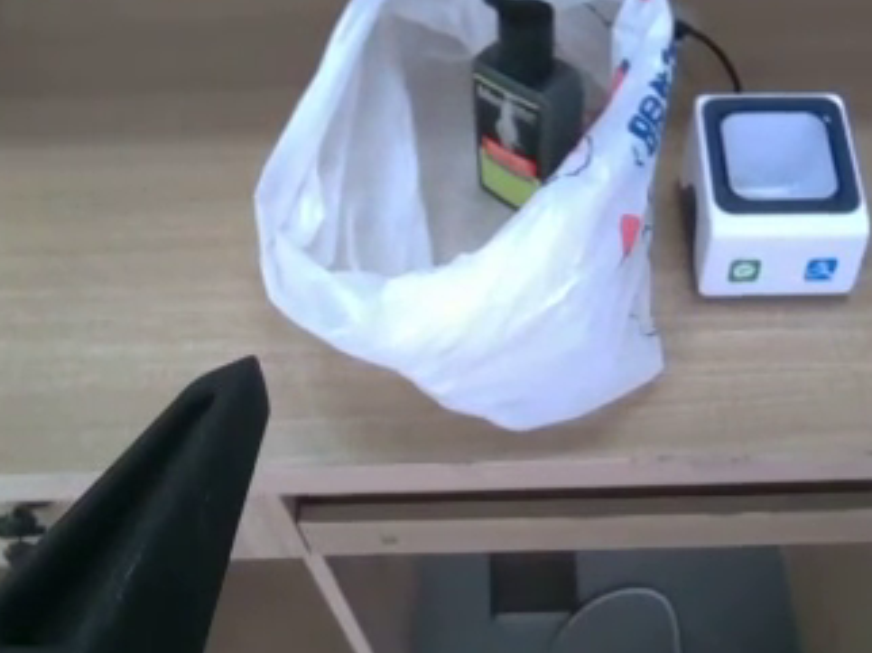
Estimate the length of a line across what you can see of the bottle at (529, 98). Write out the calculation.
Physical size ≈ 6.4 cm
Edge pixels: (475, 98), (583, 98)
Size in pixels = 583 - 475 = 108 px
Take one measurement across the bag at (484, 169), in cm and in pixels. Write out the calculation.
Physical size ≈ 22.1 cm
Edge pixels: (267, 162), (652, 176)
Size in pixels = √((652 - 267)² + (176 - 162)²) = 385 px
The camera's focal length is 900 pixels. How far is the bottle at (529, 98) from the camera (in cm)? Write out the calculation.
Depth = focal length × physical size / size in pixels = 900 × 6.4 / 108 = 53.3 cm
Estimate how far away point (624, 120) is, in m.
0.474
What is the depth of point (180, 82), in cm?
66.0
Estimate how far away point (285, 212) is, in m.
0.515
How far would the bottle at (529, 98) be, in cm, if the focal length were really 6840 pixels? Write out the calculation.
Depth = focal length × physical size / size in pixels = 6840 × 6.4 / 108 = 405.3 cm
